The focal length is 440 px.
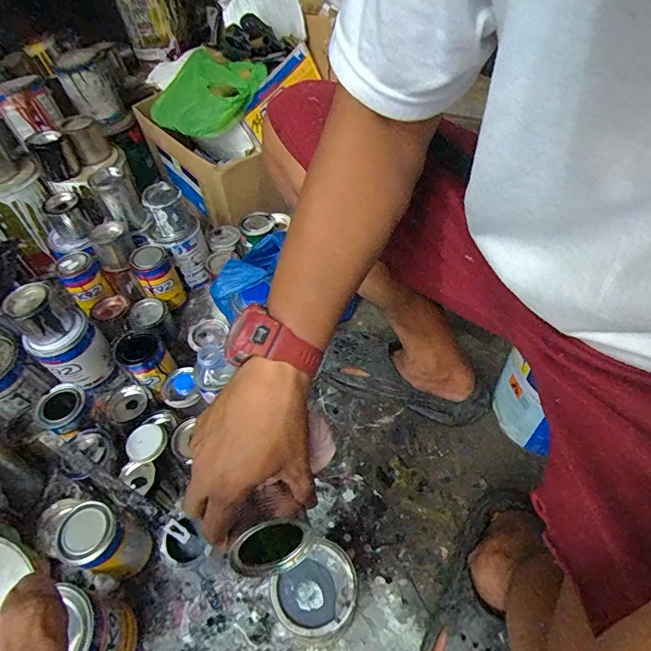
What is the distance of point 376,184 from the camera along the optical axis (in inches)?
13.41

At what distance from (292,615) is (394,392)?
346 mm

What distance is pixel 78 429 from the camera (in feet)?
2.098

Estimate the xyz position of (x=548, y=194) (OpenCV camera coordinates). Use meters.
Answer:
(0.136, -0.080, 0.266)

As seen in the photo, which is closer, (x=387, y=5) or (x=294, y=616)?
(x=387, y=5)

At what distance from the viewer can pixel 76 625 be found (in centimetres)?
46.3

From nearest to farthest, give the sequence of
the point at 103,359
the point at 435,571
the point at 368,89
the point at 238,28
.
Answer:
the point at 368,89 < the point at 435,571 < the point at 103,359 < the point at 238,28

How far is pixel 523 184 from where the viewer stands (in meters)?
0.275

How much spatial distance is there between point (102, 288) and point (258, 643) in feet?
2.206

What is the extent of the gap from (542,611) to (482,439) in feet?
1.441

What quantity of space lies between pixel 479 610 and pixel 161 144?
1059mm

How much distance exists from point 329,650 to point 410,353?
398 mm

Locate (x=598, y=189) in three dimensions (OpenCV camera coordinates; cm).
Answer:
(14.9, -7.5, 24.0)

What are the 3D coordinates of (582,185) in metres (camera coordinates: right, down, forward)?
(0.144, -0.078, 0.245)

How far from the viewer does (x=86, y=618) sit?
475 millimetres

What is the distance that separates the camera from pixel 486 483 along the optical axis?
660 mm

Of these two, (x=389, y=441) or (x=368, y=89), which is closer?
(x=368, y=89)

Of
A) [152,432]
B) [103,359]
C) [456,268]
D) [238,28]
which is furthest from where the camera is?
[238,28]

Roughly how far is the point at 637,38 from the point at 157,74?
1145 millimetres

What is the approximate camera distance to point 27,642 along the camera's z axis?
14.9 centimetres

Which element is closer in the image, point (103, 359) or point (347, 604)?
point (347, 604)

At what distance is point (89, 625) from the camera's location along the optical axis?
0.474 meters

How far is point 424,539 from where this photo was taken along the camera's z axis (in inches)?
24.48
